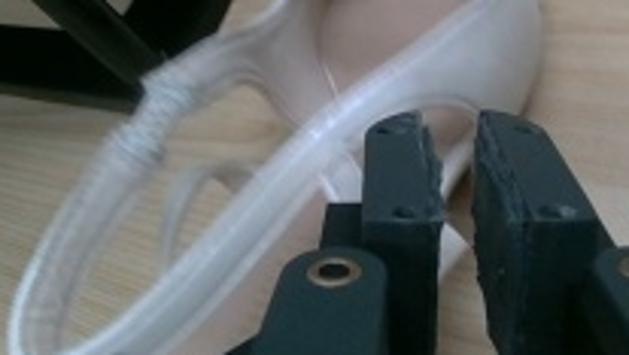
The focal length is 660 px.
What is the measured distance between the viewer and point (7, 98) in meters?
0.300

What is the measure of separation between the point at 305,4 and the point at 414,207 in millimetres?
143

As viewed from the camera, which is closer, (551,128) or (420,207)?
(420,207)

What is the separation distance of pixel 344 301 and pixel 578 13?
0.174 meters

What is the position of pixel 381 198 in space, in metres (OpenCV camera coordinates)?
(0.009, 0.003, 0.083)

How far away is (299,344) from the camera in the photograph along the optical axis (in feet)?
0.206

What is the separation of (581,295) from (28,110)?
266mm

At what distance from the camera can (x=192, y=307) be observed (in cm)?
12.1

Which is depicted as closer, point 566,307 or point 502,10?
point 566,307

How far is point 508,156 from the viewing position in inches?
3.51

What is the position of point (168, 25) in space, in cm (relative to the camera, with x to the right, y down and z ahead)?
(-5.6, -5.9, 26.2)

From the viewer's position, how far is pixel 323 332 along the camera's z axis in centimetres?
6.4

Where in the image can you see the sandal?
(436, 28)

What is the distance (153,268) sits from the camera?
0.752ft

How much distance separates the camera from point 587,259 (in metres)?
0.075

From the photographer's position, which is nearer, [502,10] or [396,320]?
[396,320]

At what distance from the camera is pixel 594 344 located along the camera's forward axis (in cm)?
7.2

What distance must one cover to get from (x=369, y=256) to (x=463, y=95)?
0.329 feet
